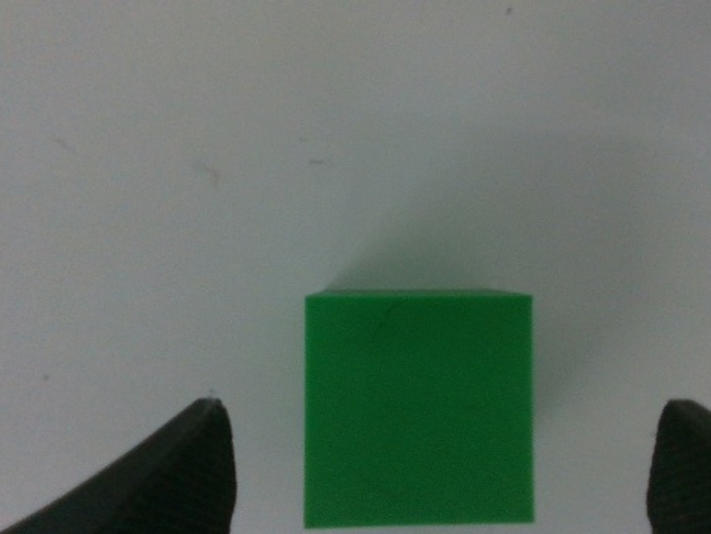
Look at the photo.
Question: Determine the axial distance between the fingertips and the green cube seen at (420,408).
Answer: Approx. 1.0in.

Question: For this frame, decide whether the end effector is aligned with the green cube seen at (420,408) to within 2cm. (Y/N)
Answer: Y.

